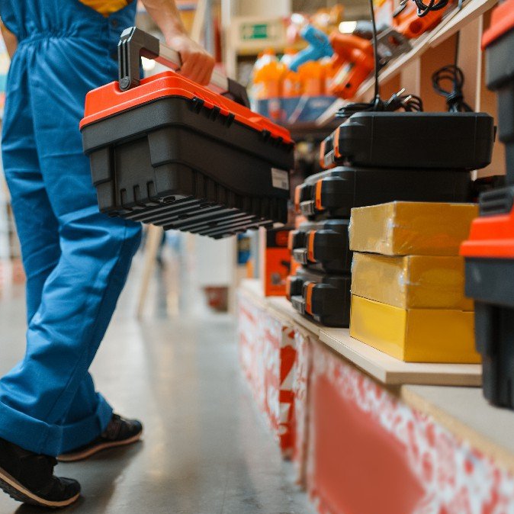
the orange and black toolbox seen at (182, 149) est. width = 0.46 m
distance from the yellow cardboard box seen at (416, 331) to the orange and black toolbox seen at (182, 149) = 0.54 m
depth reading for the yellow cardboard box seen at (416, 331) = 1.41 m
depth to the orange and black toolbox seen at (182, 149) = 1.55 m
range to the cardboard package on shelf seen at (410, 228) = 1.41 m
